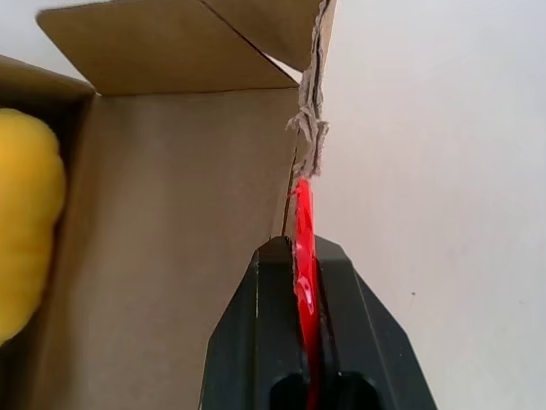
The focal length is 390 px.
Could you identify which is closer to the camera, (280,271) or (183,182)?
(280,271)

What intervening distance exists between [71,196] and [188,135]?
57 mm

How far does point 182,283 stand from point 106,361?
0.038 meters

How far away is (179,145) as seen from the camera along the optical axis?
15.0cm

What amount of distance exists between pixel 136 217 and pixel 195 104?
49 mm

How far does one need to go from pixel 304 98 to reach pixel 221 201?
0.056 meters

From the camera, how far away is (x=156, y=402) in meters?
0.123

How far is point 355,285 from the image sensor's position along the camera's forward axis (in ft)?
0.220

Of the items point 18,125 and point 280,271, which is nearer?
point 280,271

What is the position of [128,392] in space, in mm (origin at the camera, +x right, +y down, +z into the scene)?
(-48, 62, 127)

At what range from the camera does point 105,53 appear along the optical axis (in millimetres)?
140

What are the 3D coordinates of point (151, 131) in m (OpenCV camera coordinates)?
(-0.048, -0.029, 0.157)

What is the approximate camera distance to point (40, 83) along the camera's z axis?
0.158m

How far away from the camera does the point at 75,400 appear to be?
0.453 ft

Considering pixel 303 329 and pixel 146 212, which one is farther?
pixel 146 212

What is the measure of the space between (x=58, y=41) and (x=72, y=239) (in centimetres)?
7.4

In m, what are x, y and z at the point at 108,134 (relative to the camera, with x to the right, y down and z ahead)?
(-0.069, -0.030, 0.164)

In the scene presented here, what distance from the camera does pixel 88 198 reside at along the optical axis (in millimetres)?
159

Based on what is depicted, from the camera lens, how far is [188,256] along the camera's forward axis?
5.32 inches

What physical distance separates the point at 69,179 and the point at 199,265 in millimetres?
75

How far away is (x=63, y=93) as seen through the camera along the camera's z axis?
0.542 feet
